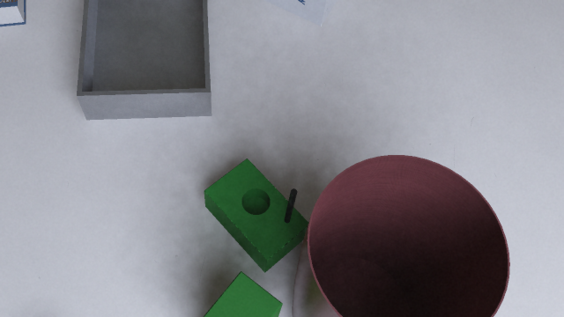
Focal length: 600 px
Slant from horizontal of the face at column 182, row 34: 0 deg
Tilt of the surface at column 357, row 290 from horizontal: 0 deg
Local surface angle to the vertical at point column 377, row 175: 1 deg
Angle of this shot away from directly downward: 27 deg
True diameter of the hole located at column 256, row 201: 0.02 metres
